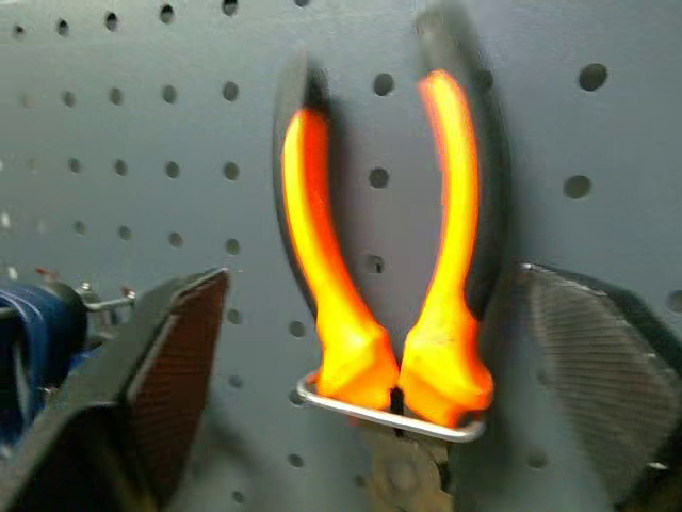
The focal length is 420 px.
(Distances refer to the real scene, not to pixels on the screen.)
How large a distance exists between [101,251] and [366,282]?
0.378 feet

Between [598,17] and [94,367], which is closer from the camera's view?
[94,367]

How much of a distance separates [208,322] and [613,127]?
109mm

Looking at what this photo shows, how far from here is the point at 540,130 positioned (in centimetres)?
11.2

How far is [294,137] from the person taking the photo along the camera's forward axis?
0.384 feet

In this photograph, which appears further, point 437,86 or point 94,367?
point 437,86

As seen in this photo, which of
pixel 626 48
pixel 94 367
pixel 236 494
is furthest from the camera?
pixel 236 494

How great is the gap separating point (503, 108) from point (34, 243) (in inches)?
7.91

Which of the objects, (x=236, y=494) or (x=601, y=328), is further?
(x=236, y=494)

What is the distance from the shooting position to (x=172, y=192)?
0.517 ft

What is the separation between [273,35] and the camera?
13.3 centimetres

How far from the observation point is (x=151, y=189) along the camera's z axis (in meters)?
0.161

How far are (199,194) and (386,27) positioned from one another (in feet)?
0.275

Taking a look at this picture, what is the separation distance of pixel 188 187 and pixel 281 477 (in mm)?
118

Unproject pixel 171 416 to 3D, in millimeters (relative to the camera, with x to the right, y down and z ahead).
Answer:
(-27, 27, 69)

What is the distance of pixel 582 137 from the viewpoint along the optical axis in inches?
4.28

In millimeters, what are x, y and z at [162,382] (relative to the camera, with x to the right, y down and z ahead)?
(-28, 20, 67)

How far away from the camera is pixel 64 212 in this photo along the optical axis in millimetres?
180

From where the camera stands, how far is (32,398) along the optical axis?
133 millimetres

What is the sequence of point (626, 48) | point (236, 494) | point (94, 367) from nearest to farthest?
1. point (94, 367)
2. point (626, 48)
3. point (236, 494)

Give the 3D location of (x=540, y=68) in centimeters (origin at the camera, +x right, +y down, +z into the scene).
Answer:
(5.3, -4.8, 10.9)

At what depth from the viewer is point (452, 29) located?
114mm
